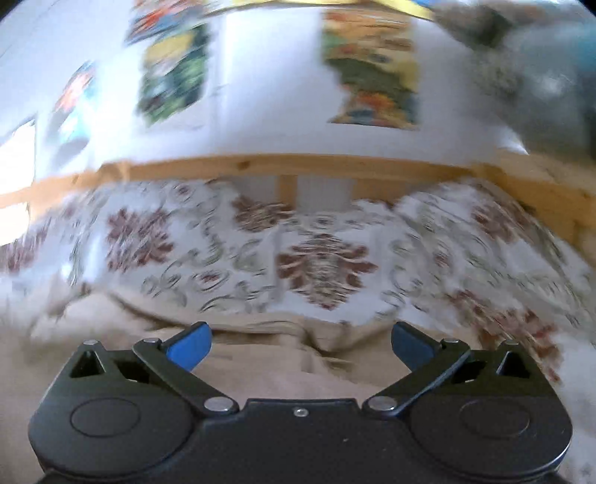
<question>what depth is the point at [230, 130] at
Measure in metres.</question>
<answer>0.69 metres</answer>
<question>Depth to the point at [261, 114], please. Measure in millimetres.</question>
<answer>671 millimetres</answer>
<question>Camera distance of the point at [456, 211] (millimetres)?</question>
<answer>457 millimetres</answer>
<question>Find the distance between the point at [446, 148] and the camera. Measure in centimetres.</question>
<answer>65 centimetres</answer>
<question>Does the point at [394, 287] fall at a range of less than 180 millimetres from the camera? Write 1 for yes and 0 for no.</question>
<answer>0</answer>
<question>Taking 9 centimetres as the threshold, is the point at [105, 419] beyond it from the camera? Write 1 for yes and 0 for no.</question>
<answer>0</answer>
